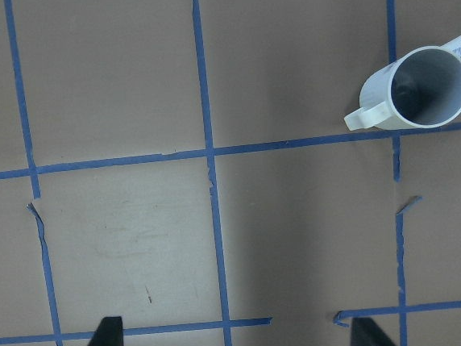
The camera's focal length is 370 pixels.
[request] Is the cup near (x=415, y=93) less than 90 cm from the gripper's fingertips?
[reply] yep
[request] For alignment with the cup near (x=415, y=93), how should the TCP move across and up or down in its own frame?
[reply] 25.0 cm to the right / 14.6 cm up
